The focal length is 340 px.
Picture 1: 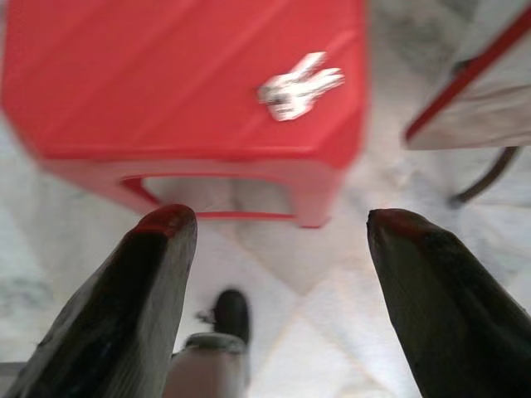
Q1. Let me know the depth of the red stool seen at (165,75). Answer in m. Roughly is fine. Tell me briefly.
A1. I'd estimate 0.23 m.

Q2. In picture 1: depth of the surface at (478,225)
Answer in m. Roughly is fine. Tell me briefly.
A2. I'd estimate 0.65 m.

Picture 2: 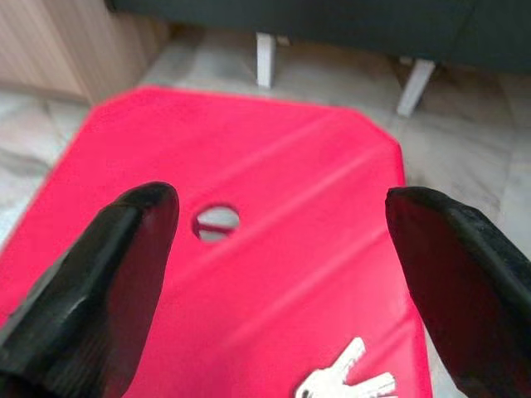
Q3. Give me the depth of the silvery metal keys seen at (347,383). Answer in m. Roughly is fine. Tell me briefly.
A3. Somewhere near 0.16 m.

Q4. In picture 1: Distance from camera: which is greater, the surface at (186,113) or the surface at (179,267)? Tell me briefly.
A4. It's the surface at (186,113).

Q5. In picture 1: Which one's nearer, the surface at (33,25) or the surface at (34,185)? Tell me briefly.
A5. The surface at (33,25) is closest.

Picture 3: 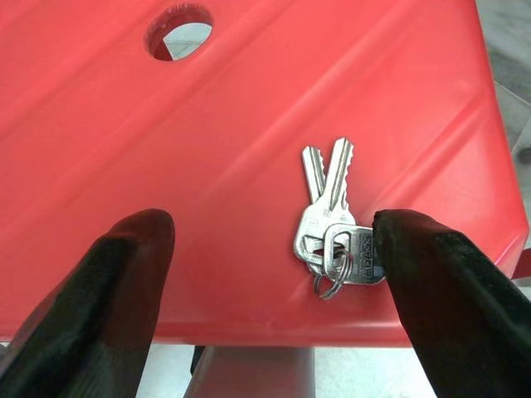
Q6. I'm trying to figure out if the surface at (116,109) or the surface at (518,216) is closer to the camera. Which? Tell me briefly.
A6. The surface at (518,216) is closer.

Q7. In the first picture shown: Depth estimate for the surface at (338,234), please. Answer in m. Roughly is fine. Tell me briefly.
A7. Approximately 0.65 m.

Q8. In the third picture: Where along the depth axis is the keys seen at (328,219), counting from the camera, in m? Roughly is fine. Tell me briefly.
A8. It's about 0.10 m away.

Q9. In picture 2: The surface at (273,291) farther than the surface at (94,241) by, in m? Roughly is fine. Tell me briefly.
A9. My estimate is 0.13 m.

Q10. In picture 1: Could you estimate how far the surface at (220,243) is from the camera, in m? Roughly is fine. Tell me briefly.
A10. About 0.65 m.

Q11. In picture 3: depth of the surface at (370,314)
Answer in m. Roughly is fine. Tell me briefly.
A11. Somewhere near 0.10 m.

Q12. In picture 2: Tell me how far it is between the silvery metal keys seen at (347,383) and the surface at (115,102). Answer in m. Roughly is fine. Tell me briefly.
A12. 0.27 m or so.

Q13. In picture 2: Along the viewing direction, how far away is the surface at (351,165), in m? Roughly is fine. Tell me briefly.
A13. Maybe 0.25 m.

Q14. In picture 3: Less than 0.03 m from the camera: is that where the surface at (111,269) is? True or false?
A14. false

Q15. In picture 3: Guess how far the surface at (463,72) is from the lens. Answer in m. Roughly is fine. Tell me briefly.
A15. 0.12 m.

